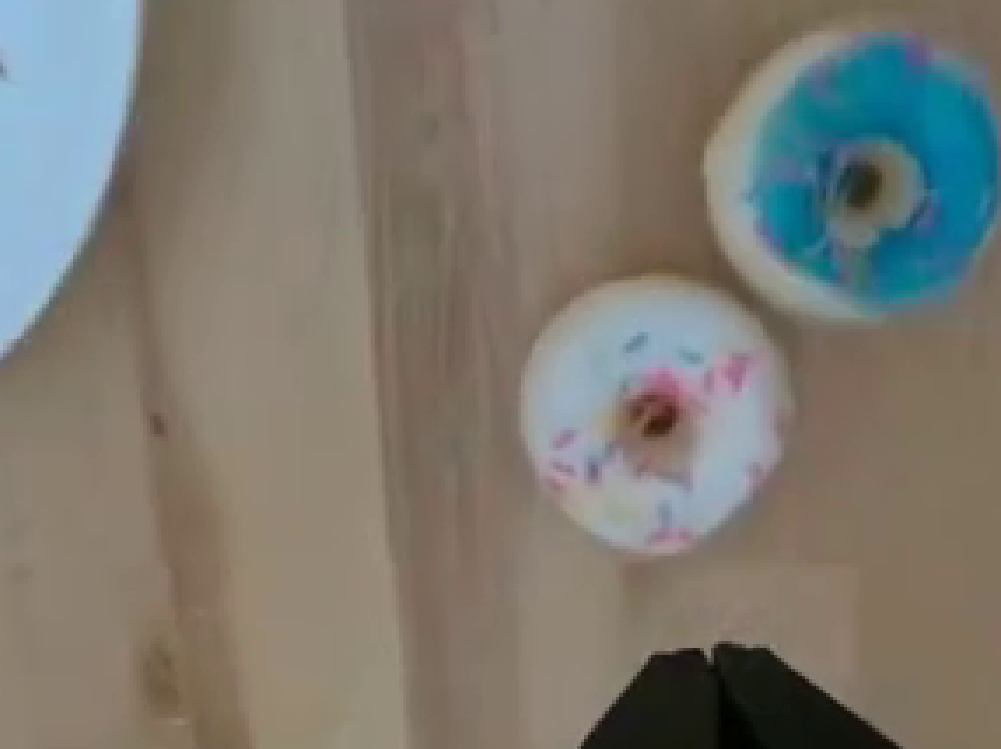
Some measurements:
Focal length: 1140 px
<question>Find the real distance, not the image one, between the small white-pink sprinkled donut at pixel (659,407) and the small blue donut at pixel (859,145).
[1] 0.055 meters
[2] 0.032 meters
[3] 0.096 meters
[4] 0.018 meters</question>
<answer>1</answer>
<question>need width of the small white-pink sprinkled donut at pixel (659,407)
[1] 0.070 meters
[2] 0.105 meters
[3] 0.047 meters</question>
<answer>3</answer>
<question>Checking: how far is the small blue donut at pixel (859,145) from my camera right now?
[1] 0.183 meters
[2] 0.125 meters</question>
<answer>1</answer>
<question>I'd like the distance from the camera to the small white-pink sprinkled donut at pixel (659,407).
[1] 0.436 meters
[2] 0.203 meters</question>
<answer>2</answer>
